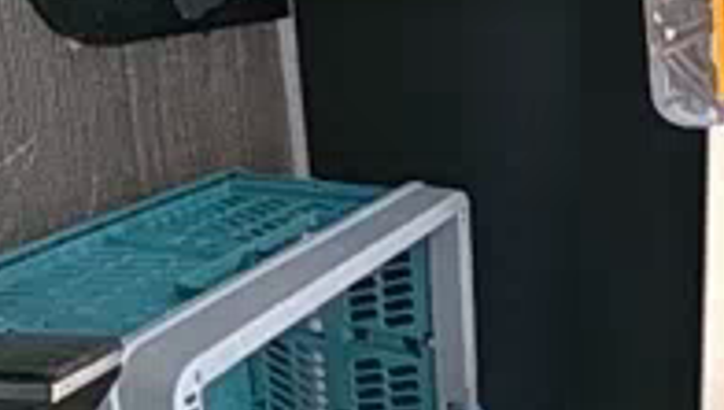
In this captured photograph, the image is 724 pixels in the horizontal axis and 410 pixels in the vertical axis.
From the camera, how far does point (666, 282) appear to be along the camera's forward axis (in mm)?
418

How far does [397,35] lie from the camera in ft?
1.555

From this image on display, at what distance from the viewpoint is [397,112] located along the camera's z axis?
48.9 cm

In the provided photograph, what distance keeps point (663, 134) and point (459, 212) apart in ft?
0.374

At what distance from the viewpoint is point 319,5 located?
1.643ft

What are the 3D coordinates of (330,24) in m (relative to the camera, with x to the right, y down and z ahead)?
(-0.019, -0.114, 0.500)

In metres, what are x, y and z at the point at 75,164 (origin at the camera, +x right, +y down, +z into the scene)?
(-0.135, -0.021, 0.407)

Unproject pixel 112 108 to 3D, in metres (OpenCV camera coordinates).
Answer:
(-0.124, -0.050, 0.422)

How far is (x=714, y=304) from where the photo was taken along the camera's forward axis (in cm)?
36.9

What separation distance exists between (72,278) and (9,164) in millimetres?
69

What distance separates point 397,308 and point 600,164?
135 mm

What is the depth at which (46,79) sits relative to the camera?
39.0 centimetres

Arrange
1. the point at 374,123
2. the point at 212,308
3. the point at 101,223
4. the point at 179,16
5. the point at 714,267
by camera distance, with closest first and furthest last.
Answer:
the point at 212,308 → the point at 714,267 → the point at 101,223 → the point at 179,16 → the point at 374,123

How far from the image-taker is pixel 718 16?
0.808 feet

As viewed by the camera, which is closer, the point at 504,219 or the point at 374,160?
the point at 504,219

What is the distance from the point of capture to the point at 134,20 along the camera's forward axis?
421mm

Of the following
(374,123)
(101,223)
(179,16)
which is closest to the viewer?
(101,223)

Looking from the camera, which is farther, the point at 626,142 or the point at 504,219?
the point at 504,219

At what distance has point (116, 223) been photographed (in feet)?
1.343

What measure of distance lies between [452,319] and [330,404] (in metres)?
0.106

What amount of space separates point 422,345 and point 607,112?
16.0 cm

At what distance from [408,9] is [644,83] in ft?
0.483
